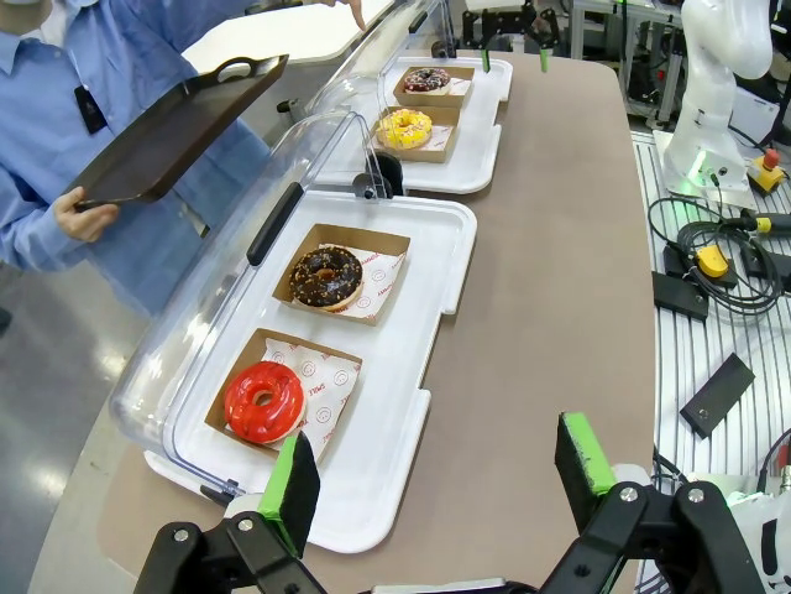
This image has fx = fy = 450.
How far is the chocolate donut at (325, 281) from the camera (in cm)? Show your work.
Real size ≈ 9.1 cm
Edges: (293, 268), (361, 285)
Size in the image = √((361 − 293)² + (285 − 268)²) = 70 px
Depth = focal length × real size / size in the image = 450 × 9.1 / 70 = 58.5 cm
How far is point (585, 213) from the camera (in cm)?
59.9
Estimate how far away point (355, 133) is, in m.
0.57
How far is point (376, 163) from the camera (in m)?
0.59
